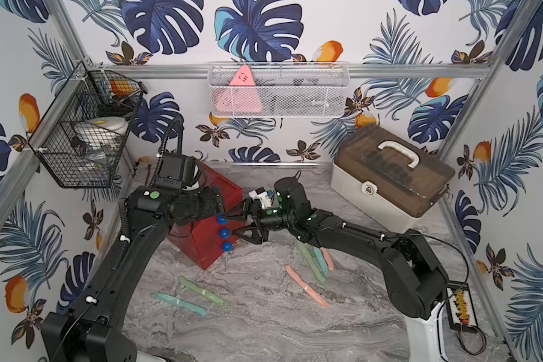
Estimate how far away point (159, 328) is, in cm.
85.7
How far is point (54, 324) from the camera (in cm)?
40.9
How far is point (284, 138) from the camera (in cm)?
119.8
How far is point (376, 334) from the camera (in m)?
0.85
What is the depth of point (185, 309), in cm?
88.7
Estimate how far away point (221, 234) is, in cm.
90.1
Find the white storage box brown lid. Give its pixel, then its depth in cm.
(375, 164), 94.6 cm
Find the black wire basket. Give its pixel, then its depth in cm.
(81, 142), 83.8 cm
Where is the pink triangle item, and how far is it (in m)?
(241, 99), 0.894 m
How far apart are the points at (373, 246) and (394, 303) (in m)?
0.11
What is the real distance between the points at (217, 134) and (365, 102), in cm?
53.1
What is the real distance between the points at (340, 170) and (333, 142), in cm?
18.8
